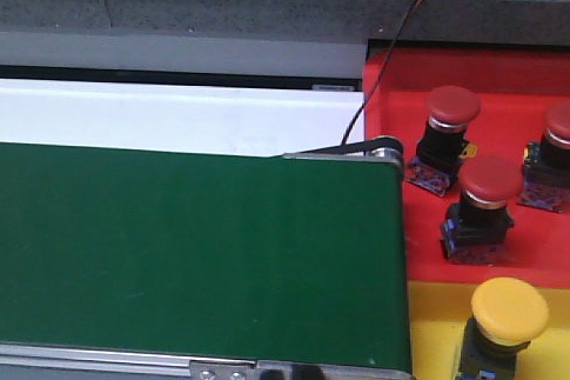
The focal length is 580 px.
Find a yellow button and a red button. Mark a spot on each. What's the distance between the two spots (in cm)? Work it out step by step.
Yellow button: at (509, 310), depth ~ 29.3 cm
Red button: at (455, 105), depth ~ 39.7 cm
Difference across the image ~ 13.0 cm
Depth difference = 39.7 - 29.3 = 10.4 cm
Total distance = sqrt(difference across the image**2 + depth difference**2) = sqrt(13.0**2 + 10.4**2) = 16.6 cm
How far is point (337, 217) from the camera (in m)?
0.347
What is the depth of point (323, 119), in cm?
51.6
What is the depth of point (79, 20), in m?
0.499
